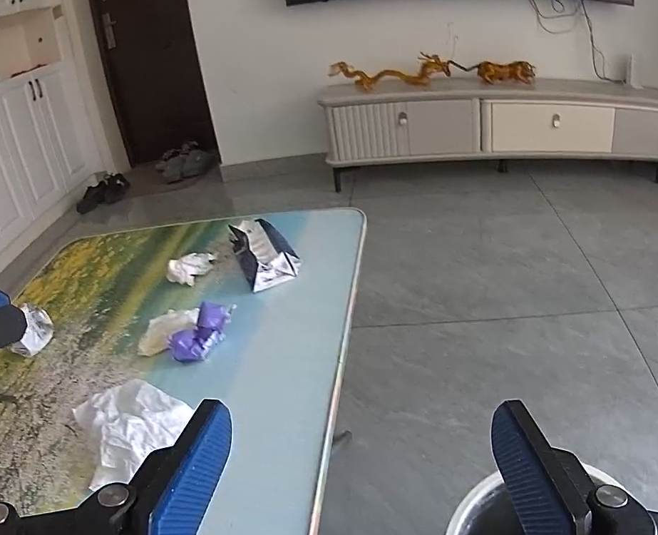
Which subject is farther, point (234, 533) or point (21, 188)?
point (21, 188)

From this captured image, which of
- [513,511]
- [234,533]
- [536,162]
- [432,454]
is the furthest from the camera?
[536,162]

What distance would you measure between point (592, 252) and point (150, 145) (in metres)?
2.719

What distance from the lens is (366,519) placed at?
2.211 feet

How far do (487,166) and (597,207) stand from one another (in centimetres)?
57.5

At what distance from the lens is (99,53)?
2.425 m

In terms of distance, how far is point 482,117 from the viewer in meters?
1.593

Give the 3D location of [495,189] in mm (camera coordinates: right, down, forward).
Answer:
(665, -322, 1673)

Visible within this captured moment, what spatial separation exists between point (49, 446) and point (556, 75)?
2142 mm

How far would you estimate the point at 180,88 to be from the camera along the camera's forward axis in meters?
2.546

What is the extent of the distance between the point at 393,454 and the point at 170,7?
8.888 feet

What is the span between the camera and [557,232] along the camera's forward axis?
4.415 feet

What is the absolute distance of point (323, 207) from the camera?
1.759m

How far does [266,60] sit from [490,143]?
1.053m

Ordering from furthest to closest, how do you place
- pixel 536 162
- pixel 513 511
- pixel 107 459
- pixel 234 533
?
pixel 536 162 > pixel 513 511 > pixel 107 459 > pixel 234 533

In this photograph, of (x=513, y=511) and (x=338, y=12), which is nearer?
(x=513, y=511)

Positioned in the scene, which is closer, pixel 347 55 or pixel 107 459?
pixel 107 459

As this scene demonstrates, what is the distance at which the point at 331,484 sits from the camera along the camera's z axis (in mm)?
747

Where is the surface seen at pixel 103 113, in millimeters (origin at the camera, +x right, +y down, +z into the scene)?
(-1530, -1050, 2568)

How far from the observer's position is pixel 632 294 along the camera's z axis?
1.025 meters

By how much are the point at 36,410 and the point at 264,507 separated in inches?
11.66

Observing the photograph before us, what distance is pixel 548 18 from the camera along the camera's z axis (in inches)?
60.87

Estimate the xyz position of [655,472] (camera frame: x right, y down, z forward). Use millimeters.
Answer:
(615, 384, 596)
